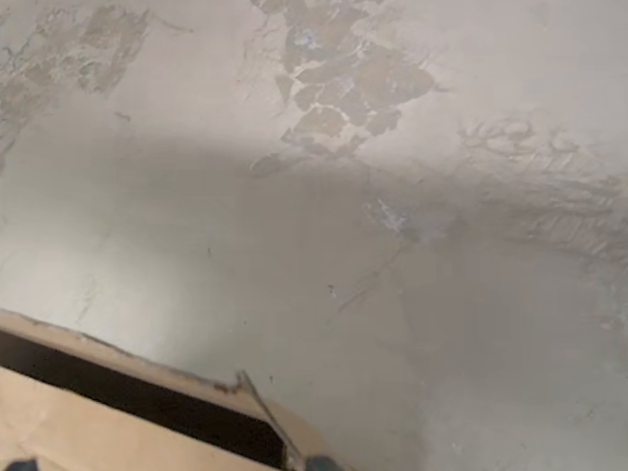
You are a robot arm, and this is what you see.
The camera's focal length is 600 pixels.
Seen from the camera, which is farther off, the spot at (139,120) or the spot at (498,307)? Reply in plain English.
Of the spot at (139,120) and the spot at (498,307), the camera is farther from the spot at (139,120).
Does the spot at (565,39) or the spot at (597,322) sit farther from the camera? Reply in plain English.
When the spot at (565,39) and the spot at (597,322) are compared by camera distance, the farther is the spot at (565,39).
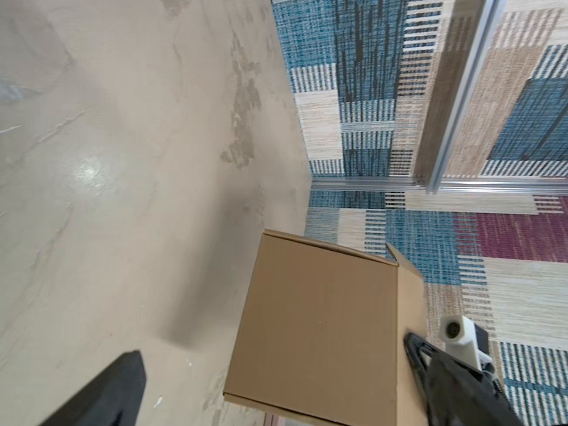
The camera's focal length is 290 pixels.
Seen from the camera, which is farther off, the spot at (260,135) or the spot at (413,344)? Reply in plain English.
Of the spot at (260,135) and the spot at (413,344), the camera is farther from the spot at (260,135).
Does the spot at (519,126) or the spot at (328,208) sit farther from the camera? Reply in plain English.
When the spot at (519,126) and the spot at (328,208) are compared by camera distance, the farther is the spot at (328,208).
